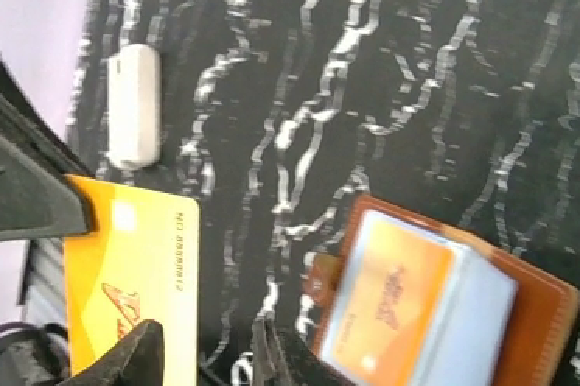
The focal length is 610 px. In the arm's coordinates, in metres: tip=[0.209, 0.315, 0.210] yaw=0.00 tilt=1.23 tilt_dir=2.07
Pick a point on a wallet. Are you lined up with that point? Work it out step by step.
Wallet: pixel (548, 302)
Spot straight below the gripper: (537, 325)
Gap right in the image: about 0.004 m
Gap up in the image: about 0.009 m
Image right, in the arm's axes = (cos(yaw), sin(yaw)) = (cos(0.00), sin(0.00)) = (1.000, 0.000)
Image up, in the arm's axes = (-sin(yaw), cos(yaw)) = (0.000, 1.000)
Move = gap right * image right + gap up * image up = 0.004 * (1.000, 0.000) + 0.009 * (0.000, 1.000) = (0.004, 0.009) m
Target = tip + move = (0.209, 0.315) + (0.004, 0.009) = (0.213, 0.324) m
Length of the move = sqrt(0.004^2 + 0.009^2) = 0.010 m
Lined up (within 0.02 m)? 0.010 < 0.02, so yes
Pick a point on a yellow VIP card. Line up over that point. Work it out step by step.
Yellow VIP card: pixel (131, 271)
Spot straight below the gripper: (537, 325)
Gap right in the image: about -0.049 m
Gap up in the image: about 0.018 m
Image right, in the arm's axes = (cos(yaw), sin(yaw)) = (cos(0.00), sin(0.00)) = (1.000, 0.000)
Image up, in the arm's axes = (-sin(yaw), cos(yaw)) = (0.000, 1.000)
Move = gap right * image right + gap up * image up = -0.049 * (1.000, 0.000) + 0.018 * (0.000, 1.000) = (-0.049, 0.018) m
Target = tip + move = (0.209, 0.315) + (-0.049, 0.018) = (0.160, 0.333) m
Length of the move = sqrt((-0.049)^2 + 0.018^2) = 0.052 m
Already lined up (within 0.02 m)? 0.052 >= 0.02, so no
